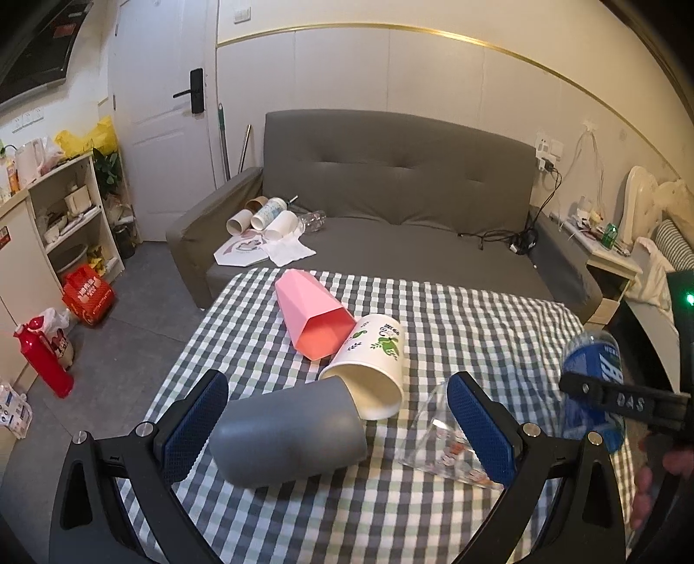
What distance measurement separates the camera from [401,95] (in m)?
0.841

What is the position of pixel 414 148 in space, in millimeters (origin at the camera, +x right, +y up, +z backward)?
(297, 571, -885)

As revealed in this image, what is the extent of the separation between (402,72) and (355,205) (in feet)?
2.063

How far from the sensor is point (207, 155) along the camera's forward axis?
113.6 cm

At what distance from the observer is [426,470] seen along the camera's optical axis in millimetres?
182

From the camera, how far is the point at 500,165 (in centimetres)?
83.1

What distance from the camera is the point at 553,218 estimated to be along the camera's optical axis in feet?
3.168

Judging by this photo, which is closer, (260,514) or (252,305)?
(260,514)

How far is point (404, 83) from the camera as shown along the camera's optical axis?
806mm

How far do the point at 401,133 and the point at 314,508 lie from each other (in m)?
1.093

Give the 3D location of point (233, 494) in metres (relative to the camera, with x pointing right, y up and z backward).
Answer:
(-0.084, -0.160, -0.161)

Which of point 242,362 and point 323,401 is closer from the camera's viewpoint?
point 323,401

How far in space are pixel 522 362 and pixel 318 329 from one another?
0.830 feet

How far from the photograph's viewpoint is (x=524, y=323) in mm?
311

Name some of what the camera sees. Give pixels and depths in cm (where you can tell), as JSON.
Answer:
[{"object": "white door", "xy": [161, 109], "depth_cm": 95.6}, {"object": "checked cloth", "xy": [477, 330], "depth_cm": 30.9}, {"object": "gray sofa", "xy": [391, 182], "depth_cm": 96.3}, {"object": "shelf", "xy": [65, 208]}]

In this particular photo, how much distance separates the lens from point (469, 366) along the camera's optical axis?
0.269 metres

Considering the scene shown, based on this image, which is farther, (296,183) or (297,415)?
(296,183)

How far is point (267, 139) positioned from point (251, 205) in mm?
303
